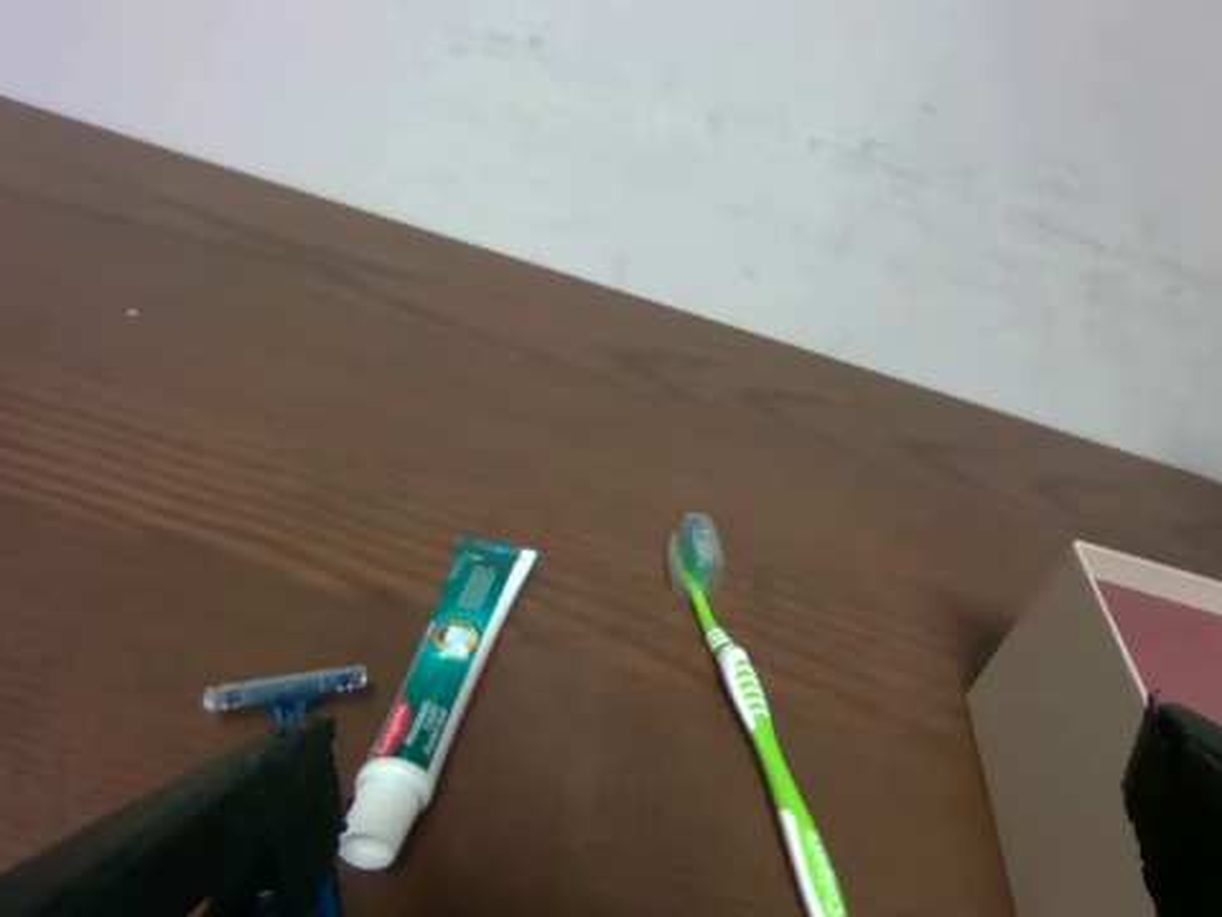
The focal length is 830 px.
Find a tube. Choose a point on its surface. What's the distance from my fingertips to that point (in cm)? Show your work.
Where the fingertips would meet: at (710, 753), depth ≈ 9.5 cm
Tube: at (490, 571), depth ≈ 32.5 cm
Forward = object depth − fingertip depth = 32.5 − 9.5 = 23.0 cm
Right of the fingertips ≈ -8.9 cm
Down from the fingertips ≈ 1.0 cm
Distance = √(forward² + right² + down²) = √(23.0² + (-8.9)² + 1.0²) = 24.7 cm
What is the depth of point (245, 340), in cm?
42.3
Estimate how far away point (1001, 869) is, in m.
0.29
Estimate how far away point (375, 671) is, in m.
0.28
